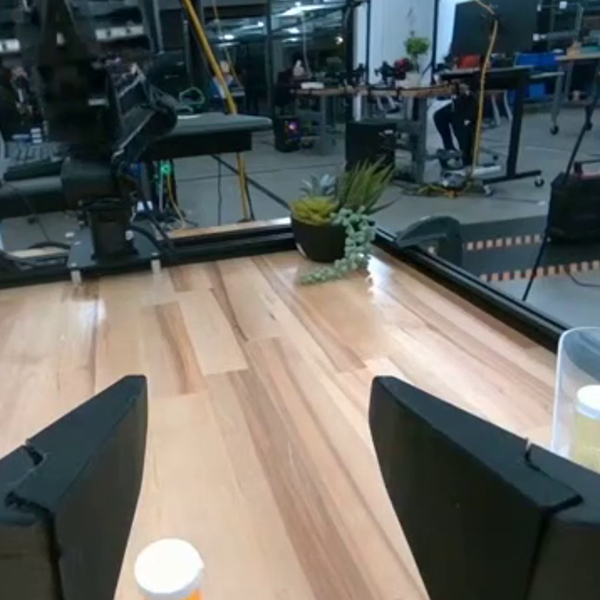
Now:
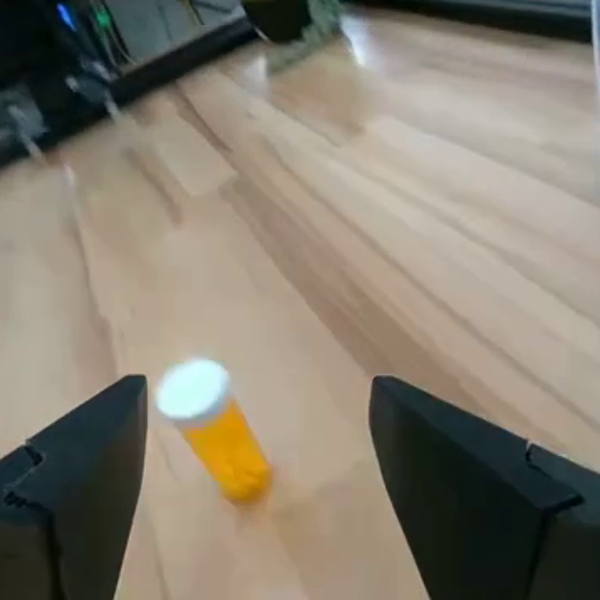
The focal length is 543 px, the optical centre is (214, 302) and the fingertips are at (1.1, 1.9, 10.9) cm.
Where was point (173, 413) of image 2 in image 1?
[143, 585]
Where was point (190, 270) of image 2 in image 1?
[181, 438]
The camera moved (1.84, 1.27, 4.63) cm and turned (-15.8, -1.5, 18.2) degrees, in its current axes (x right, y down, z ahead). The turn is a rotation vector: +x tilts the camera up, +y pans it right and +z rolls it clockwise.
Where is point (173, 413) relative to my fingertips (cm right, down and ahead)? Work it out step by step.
Same point in image 1: (143, 585)
Lens distortion: small
Without the rotation = (143, 585) rotated by (15.8, 1.5, -18.2) degrees = (224, 421)
Disparity in x = 224 - 173 = 51 px
Pixels from centre = 224 - 214 = 10 px
Depth = (focal length · move right - pixels from centre · move ahead) / disparity = (543 · 1.84 - 10 · 4.63) / 51 = (999.12 - 46.3) / 51 = 952.82 / 51 = 18.7 cm
Right of the camera = (x - centre x) · depth / focal length = (173 - 214) · 18.7 / 543 = -1.4 cm
Down from the camera = (y - centre y) · depth / focal length = (413 - 302) · 18.7 / 543 = 3.8 cm
From the fingertips = (right, down, depth) - fingertips = (-1.4, 3.8, 18.7) - (1.1, 1.9, 10.9) = (-2.5, 1.9, 7.8) cm
Between the fingers? no
